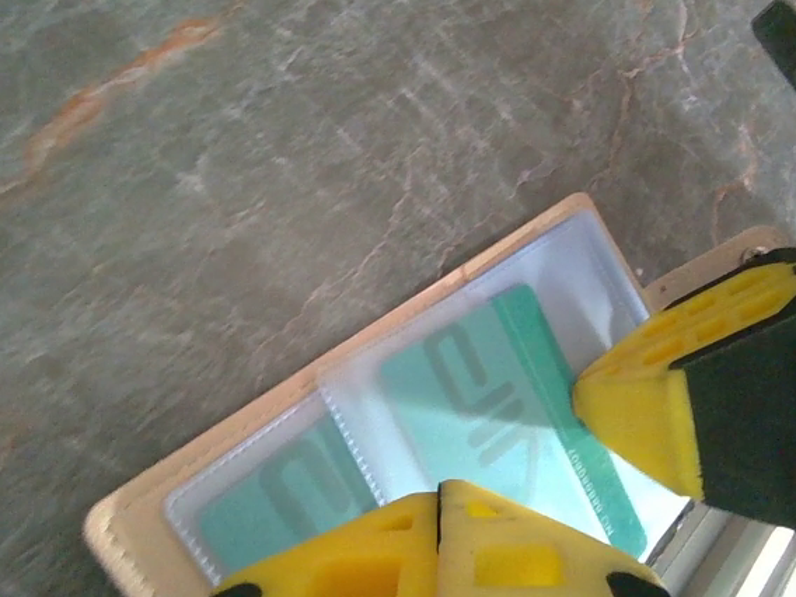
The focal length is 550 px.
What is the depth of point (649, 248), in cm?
20.2
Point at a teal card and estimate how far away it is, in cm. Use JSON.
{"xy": [310, 489], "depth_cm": 11.8}
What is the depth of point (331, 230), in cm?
13.8
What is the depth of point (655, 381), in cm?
12.6
